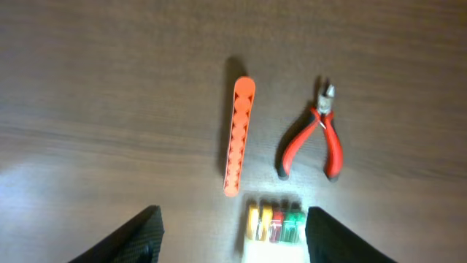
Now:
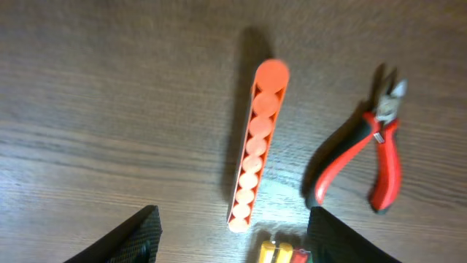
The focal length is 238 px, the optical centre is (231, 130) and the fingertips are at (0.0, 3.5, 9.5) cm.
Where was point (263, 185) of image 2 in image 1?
[247, 163]
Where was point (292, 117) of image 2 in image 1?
[262, 113]
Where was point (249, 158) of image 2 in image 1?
[234, 141]
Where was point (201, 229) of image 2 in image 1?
[205, 197]
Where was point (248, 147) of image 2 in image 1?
[233, 134]
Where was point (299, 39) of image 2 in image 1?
[263, 63]
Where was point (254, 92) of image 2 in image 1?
[234, 97]
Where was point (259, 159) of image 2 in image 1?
[241, 142]
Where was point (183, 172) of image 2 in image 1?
[191, 156]
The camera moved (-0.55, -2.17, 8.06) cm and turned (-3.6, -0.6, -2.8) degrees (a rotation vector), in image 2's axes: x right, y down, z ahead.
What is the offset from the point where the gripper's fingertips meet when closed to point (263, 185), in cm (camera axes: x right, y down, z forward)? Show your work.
Same point in image 1: (247, 163)
Lens distortion: small
With the camera's turn undone = (247, 163) rotated by (3.6, 0.6, 2.8) degrees = (248, 149)
Shift in y = 149 - 185 = -36 px
Pixels from centre = 149 - 130 = 19 px
Depth = (focal length * move down - pixels from centre * move ahead) / shift = (238 * (-2.17) - 19 * 8.06) / (-36) = (-516.46 - 153.14) / (-36) = -669.6 / (-36) = 18.6 cm
Right of the camera = (x - centre x) * depth / focal length = (263 - 231) * 18.6 / 238 = 2.5 cm
Down from the camera = (y - centre y) * depth / focal length = (185 - 130) * 18.6 / 238 = 4.3 cm
Offset = (right, down, depth) - fingertips = (2.5, 4.3, 18.6) - (0.0, 3.5, 9.5) = (2.5, 0.8, 9.1) cm
Would closing now pinch that exact spot? no
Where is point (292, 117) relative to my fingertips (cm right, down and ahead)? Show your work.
Same point in image 1: (262, 113)
Lens distortion: small
With the camera's turn undone = (262, 113) rotated by (3.6, 0.6, 2.8) degrees = (266, 99)
Shift in x = 266 - 292 = -26 px
Pixels from centre = 266 - 231 = 35 px
Depth = (focal length * move right - pixels from centre * move ahead) / shift = (238 * (-0.55) - 35 * 8.06) / (-26) = (-130.9 - 282.1) / (-26) = -413 / (-26) = 15.9 cm
Right of the camera = (x - centre x) * depth / focal length = (292 - 231) * 15.9 / 238 = 4.1 cm
Down from the camera = (y - centre y) * depth / focal length = (117 - 130) * 15.9 / 238 = -0.9 cm
Offset = (right, down, depth) - fingertips = (4.1, -0.9, 15.9) - (0.0, 3.5, 9.5) = (4.1, -4.4, 6.4) cm
Would closing now pinch that exact spot? no
